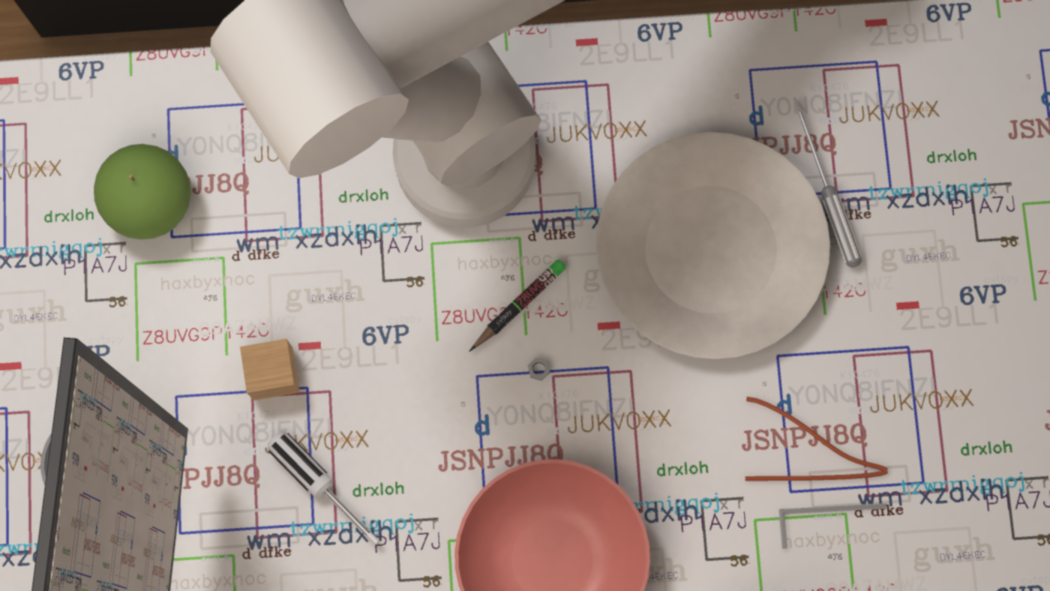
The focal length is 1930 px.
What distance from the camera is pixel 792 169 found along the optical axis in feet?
5.19

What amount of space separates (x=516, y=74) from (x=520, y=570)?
0.41 metres

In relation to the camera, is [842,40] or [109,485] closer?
[109,485]

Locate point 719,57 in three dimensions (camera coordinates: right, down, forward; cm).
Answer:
(16.4, -20.1, 162.6)

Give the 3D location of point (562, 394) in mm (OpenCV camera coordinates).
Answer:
(30, 81, 1565)

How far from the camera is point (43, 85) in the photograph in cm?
162.7

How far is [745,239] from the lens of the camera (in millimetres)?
1587

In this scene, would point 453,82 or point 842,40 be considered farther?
point 842,40

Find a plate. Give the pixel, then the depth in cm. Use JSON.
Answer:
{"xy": [712, 245], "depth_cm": 158.7}

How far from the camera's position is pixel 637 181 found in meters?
1.59

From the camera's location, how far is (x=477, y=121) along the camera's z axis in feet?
4.59

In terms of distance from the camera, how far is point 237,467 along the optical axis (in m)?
1.56

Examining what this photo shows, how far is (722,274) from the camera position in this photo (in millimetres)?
1581

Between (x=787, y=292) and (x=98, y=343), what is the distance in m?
0.56

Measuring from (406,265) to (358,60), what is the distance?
41.3cm

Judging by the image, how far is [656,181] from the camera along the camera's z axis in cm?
159.1

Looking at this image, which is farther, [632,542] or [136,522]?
[632,542]

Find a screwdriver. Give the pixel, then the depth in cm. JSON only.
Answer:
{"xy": [835, 210], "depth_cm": 158.2}

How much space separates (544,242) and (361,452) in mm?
229
